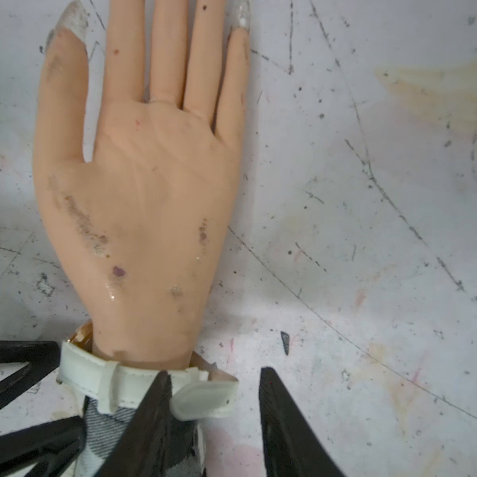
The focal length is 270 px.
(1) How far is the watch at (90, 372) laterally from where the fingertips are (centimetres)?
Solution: The arm's lateral step to align the jaws with the watch at (90, 372) is 5.1 cm to the left.
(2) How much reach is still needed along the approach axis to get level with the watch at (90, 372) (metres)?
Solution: The gripper's remaining advance to be level with the watch at (90, 372) is 0.012 m.
